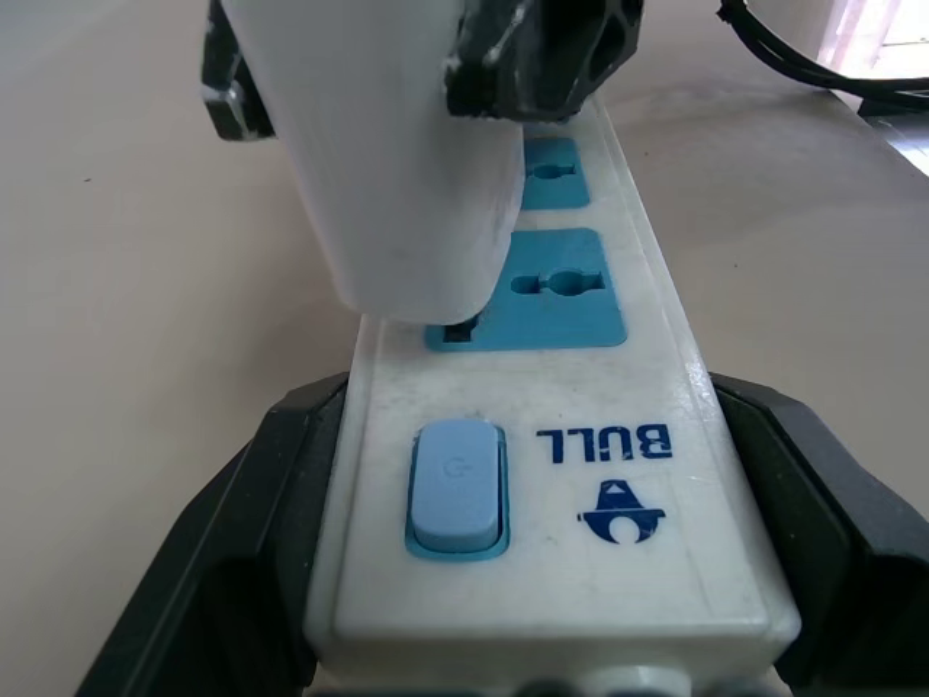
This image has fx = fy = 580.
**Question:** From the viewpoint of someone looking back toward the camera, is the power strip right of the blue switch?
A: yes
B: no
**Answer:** B: no

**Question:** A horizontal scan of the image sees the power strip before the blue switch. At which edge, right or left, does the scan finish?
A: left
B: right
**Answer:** A: left

